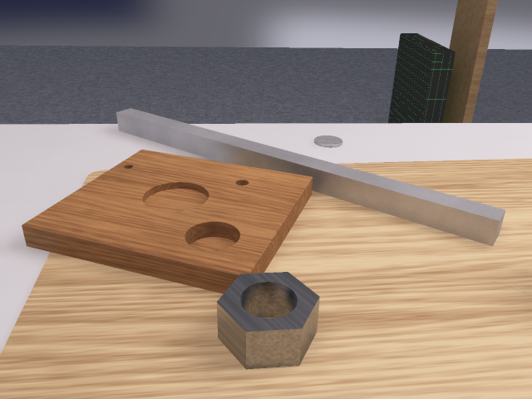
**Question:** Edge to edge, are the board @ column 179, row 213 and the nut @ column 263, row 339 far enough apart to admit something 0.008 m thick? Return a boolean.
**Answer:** False

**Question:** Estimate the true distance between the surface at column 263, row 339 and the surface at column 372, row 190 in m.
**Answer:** 0.132 m

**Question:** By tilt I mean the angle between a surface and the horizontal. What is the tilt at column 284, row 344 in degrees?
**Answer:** 90 deg

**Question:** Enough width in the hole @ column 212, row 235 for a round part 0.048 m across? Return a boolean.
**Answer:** False

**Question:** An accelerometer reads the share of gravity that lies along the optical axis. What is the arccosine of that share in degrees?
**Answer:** 63 deg

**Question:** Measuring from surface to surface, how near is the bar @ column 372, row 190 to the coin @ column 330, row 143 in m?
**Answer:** 0.055 m

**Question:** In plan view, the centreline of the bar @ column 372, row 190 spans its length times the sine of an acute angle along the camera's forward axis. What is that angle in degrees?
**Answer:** 35 deg

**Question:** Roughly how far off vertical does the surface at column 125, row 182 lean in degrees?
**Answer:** 90 deg

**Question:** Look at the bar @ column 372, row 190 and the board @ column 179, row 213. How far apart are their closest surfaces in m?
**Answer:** 0.005 m

